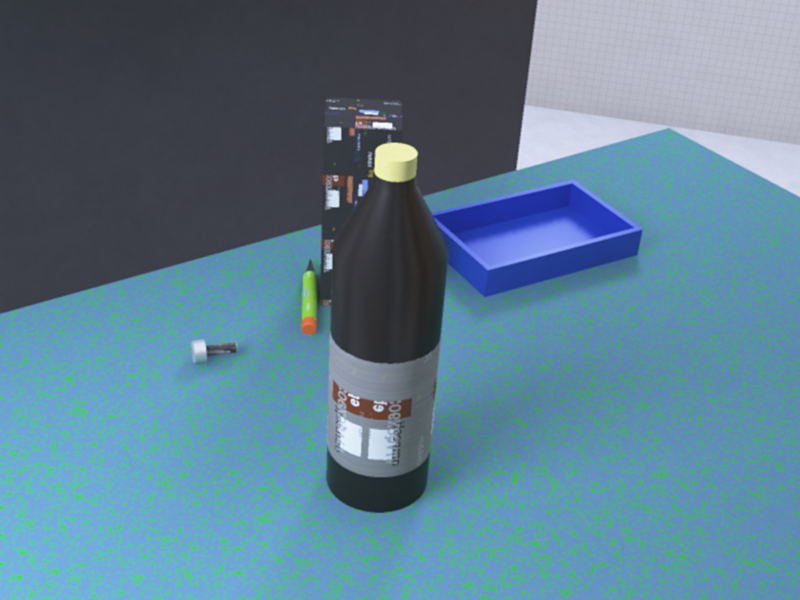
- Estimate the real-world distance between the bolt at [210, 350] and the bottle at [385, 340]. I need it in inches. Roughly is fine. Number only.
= 12
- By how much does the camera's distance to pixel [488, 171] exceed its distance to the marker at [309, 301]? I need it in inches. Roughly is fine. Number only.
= 30
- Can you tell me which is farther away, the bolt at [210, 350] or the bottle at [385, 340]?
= bolt
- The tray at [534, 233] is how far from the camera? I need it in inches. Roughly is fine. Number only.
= 53
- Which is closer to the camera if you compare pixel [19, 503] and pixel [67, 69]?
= pixel [19, 503]
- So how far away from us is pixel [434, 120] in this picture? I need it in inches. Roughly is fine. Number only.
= 71
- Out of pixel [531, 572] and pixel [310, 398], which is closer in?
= pixel [531, 572]
